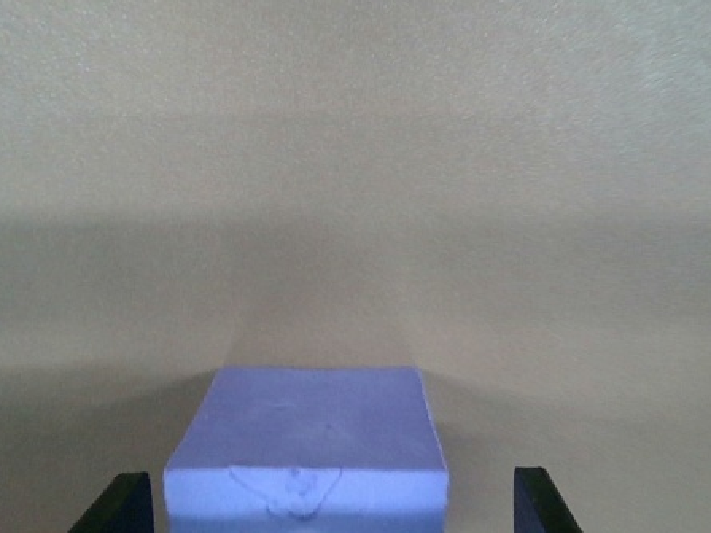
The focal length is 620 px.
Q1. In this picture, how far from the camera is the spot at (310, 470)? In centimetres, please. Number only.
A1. 12.3

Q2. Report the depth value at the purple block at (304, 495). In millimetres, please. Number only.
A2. 124

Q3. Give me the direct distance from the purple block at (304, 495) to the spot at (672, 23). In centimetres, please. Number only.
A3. 15.7

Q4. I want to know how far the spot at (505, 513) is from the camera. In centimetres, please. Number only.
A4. 19.7

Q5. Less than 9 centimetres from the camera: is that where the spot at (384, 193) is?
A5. no

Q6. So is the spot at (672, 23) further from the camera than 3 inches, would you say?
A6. yes

